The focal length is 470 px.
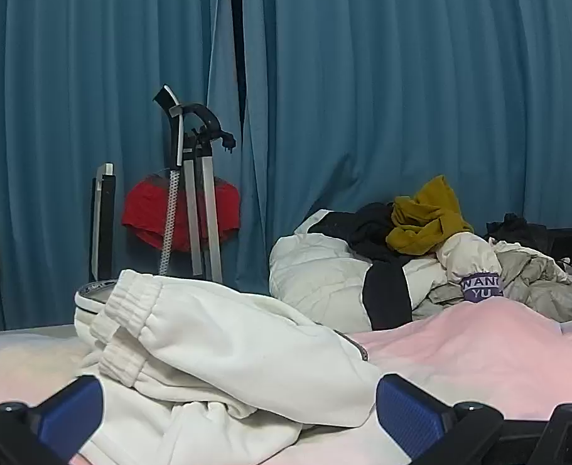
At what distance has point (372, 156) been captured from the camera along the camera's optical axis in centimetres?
158.6

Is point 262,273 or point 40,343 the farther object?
point 262,273

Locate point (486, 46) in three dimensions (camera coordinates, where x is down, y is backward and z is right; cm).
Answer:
(-68.5, -149.7, 73.6)

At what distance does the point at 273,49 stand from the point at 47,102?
0.880 m

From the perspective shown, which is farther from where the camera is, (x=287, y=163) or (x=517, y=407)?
(x=287, y=163)

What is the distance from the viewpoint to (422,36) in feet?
4.960

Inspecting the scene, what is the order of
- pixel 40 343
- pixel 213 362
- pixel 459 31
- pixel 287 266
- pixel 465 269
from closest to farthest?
pixel 213 362 < pixel 40 343 < pixel 465 269 < pixel 287 266 < pixel 459 31

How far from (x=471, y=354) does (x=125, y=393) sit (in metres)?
0.402

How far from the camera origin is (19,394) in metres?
0.467

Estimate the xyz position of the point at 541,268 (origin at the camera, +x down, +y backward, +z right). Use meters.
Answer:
(0.080, -1.103, 0.680)

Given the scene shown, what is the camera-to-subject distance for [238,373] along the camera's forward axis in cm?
41.6

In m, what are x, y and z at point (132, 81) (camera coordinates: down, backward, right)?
(-0.560, -1.575, -0.546)

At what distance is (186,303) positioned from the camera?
0.437 m

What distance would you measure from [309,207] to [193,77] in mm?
619

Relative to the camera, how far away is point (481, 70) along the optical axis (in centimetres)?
151.4

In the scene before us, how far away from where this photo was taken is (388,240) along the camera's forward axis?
125.7 cm

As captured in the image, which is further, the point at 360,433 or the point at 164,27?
the point at 164,27

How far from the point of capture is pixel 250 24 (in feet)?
5.065

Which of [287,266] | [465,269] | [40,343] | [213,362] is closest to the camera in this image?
[213,362]

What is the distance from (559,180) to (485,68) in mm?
488

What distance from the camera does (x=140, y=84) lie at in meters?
1.576

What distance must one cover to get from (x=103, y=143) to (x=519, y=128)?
1.526 metres

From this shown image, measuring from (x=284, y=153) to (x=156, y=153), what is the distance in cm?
45.3
